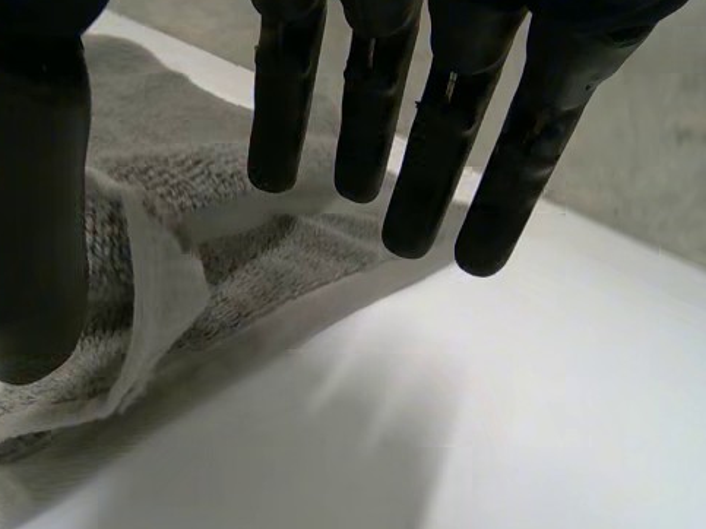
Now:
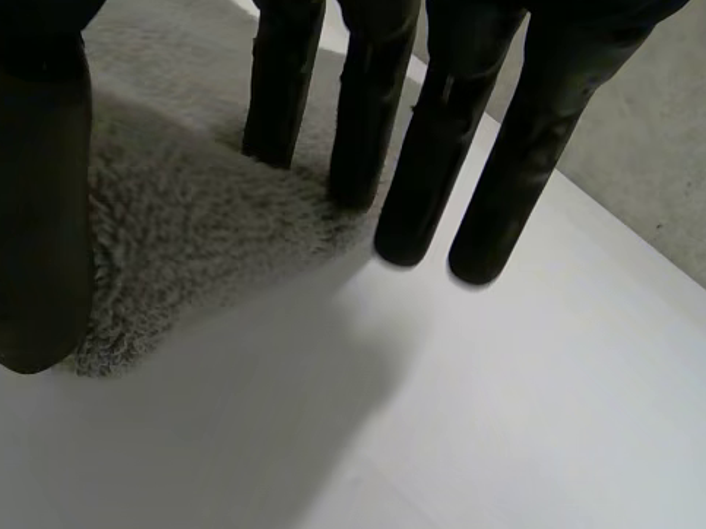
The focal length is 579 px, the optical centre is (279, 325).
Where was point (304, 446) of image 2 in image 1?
[358, 510]
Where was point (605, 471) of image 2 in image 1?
[626, 460]
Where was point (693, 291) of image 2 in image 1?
[664, 263]
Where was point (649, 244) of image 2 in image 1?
[612, 230]
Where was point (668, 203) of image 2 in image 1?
[618, 189]
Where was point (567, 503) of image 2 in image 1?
[599, 499]
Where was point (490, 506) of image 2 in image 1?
[532, 521]
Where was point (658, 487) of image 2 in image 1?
[678, 462]
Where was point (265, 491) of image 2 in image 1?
out of view
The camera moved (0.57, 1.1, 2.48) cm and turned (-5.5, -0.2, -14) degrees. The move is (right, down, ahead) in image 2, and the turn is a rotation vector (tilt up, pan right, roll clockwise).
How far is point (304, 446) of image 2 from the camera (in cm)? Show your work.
In image 1: (358, 510)
Lens distortion: small
Without the rotation = (358, 510) rotated by (5.5, 0.2, 14) degrees = (319, 464)
Parallax in y = 464 - 446 = 18 px
Pixels from centre = 464 - 325 = 139 px
Depth = (focal length · move down - pixels from centre · move ahead) / parallax = (579 · 1.1 - 139 · 2.48) / 18 = (636.9 - 344.72) / 18 = 292.18 / 18 = 16.2 cm
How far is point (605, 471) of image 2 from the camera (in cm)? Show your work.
In image 1: (626, 460)
Lens distortion: small
Without the rotation = (626, 460) rotated by (5.5, 0.2, 14) degrees = (585, 481)
Parallax in x = 585 - 605 = -20 px
Pixels from centre = 585 - 279 = 306 px
Depth = (focal length · move right - pixels from centre · move ahead) / parallax = (579 · 0.57 - 306 · 2.48) / (-20) = (330.03 - 758.88) / (-20) = -428.85 / (-20) = 21.4 cm
